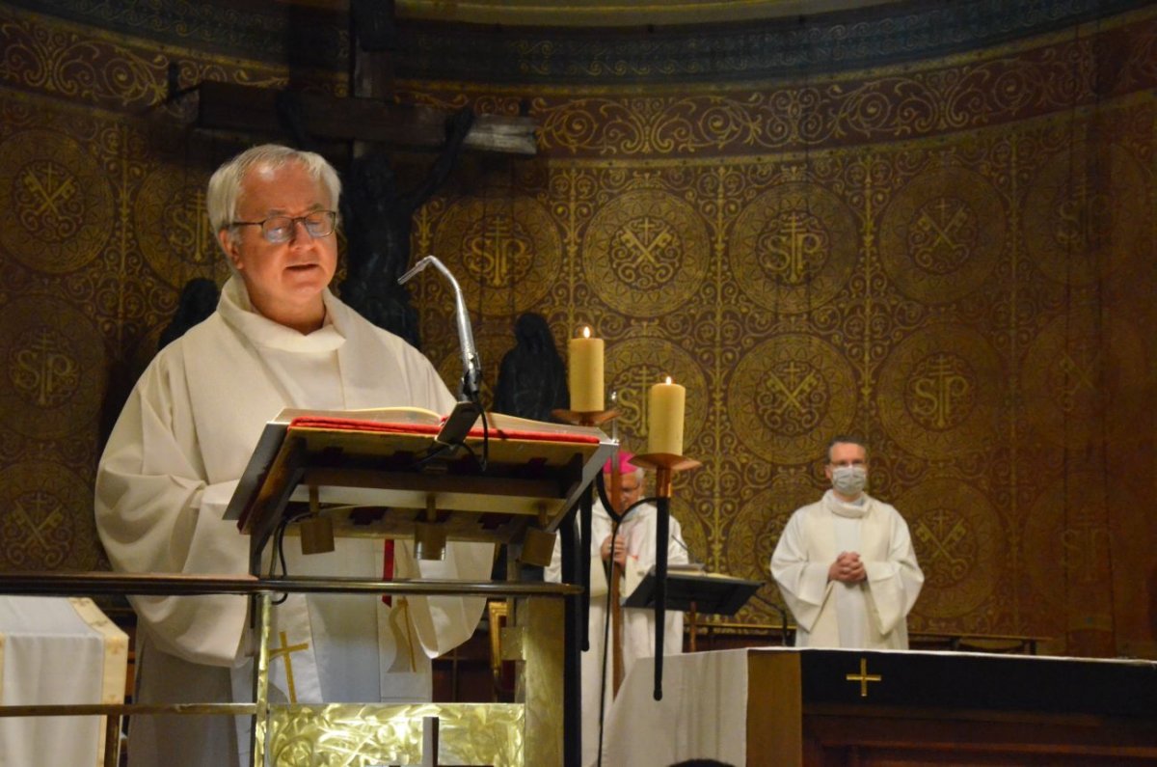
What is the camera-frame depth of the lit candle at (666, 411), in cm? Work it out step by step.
Edge pixels: (667, 377), (665, 455)
True size parallel to the image plane ≈ 15.2 cm
Size in the image = √((667 − 665)² + (455 − 377)²) = 78 px
Focal length ≈ 3100 px
Depth = focal length × true size / size in the image = 3100 × 15.2 / 78 = 604.1 cm
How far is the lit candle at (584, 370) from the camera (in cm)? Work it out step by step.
Edge pixels: (586, 326), (586, 413)
True size parallel to the image plane ≈ 17.7 cm
Size in the image = 413 − 326 = 87 px
Depth = focal length × true size / size in the image = 3100 × 17.7 / 87 = 630.7 cm
